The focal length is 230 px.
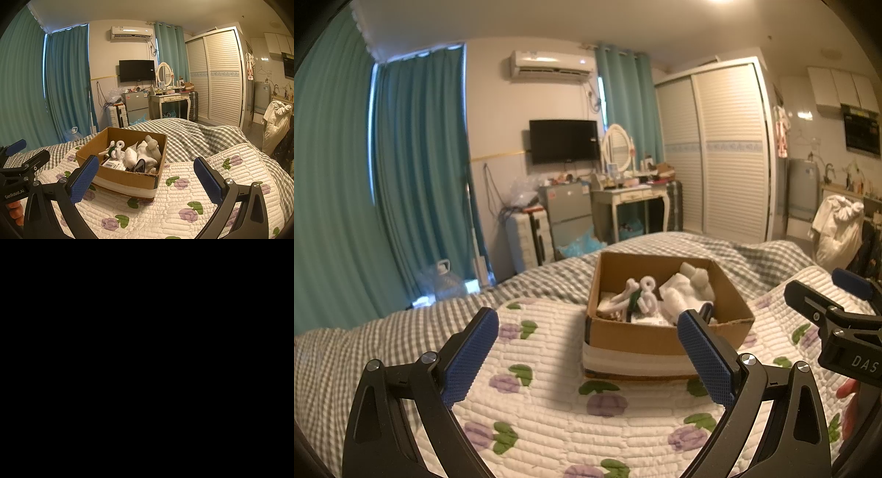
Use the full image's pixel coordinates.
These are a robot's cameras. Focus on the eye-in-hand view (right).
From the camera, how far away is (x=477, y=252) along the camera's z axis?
6.009 feet

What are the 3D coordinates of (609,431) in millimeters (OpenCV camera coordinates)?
(28, 215, 201)

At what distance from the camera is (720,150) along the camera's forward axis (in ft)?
6.322

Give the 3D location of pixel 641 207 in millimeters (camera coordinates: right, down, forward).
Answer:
(667, -474, 2583)

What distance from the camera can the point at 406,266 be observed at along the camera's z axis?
1.559 meters

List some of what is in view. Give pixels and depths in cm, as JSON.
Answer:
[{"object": "open cardboard box", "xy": [665, 336], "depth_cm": 22.5}]

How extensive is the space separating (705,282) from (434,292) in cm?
165.1

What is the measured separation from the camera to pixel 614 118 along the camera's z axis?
2225 millimetres

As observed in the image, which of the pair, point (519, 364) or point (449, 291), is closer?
point (519, 364)

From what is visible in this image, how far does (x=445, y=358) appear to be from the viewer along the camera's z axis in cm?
6.1

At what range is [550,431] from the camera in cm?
19.8

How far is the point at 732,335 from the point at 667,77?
3.038 meters

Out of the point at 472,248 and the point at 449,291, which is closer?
the point at 449,291

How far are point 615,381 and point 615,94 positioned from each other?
107.12 inches

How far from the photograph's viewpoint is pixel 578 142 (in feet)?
6.837

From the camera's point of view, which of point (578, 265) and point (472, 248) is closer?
point (578, 265)

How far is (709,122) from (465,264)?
2882mm

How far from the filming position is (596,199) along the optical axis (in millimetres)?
2181
